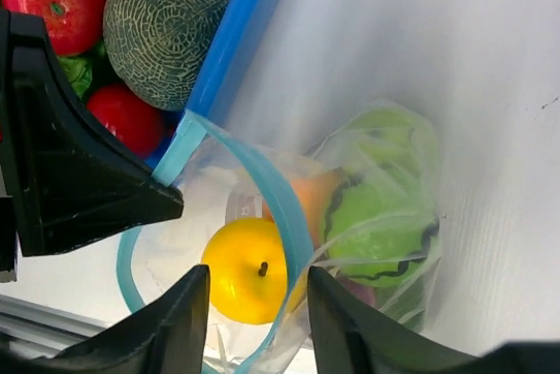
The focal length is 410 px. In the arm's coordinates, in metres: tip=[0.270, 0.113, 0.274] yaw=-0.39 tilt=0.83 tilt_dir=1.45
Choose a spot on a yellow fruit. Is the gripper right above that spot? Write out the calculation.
Yellow fruit: pixel (244, 256)
Where the gripper would land: (335, 220)
Error right in the picture ≈ -0.046 m
Error up in the picture ≈ -0.015 m
Picture right, in the arm's axes = (cos(yaw), sin(yaw)) = (cos(-0.39), sin(-0.39)) = (0.925, -0.380)
Picture up, in the arm's axes = (-sin(yaw), cos(yaw)) = (0.380, 0.925)
Move = error right × picture right + error up × picture up = -0.046 × (0.925, -0.380) + (-0.015) × (0.380, 0.925) = (-0.048, 0.004) m
Target = tip + move = (0.270, 0.113) + (-0.048, 0.004) = (0.222, 0.117) m
Distance to move = √((-0.048)² + 0.004²) = 0.048 m
Lined up (within 0.02 m)? 0.048 ≥ 0.02, so no
